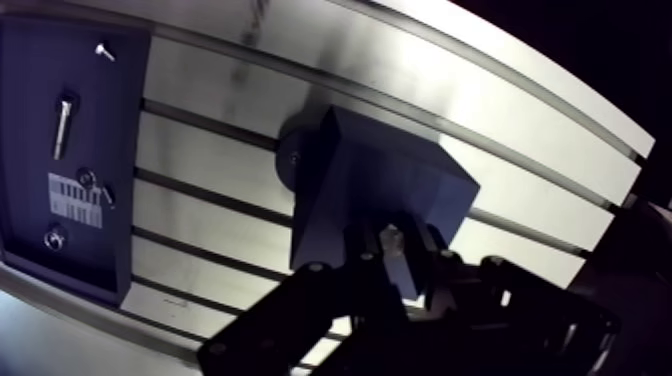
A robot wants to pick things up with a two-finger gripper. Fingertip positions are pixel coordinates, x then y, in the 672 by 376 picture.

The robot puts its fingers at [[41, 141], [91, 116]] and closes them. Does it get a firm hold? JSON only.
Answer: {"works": false, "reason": "slips"}

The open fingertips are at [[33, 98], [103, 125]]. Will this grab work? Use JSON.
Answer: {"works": true}

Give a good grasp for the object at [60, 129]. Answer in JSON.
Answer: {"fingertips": [[46, 120], [85, 133]]}

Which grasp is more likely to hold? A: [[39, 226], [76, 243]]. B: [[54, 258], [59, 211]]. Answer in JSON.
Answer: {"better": "A", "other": "blocked"}

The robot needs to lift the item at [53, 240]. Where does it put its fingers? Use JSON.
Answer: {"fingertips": [[41, 218], [73, 253]]}

